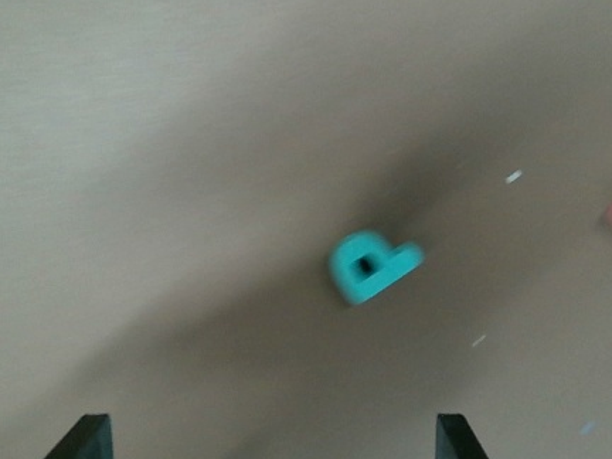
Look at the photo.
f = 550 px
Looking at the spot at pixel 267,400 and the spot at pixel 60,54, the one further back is the spot at pixel 267,400.
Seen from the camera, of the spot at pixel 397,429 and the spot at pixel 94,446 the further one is the spot at pixel 397,429.
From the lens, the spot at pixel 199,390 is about 9.1 inches away.
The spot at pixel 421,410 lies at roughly 9.7 inches from the camera.
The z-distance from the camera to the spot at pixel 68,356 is 8.6 inches.
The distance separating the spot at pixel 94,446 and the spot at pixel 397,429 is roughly 5.8 inches.
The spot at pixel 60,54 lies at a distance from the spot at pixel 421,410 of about 8.1 inches.
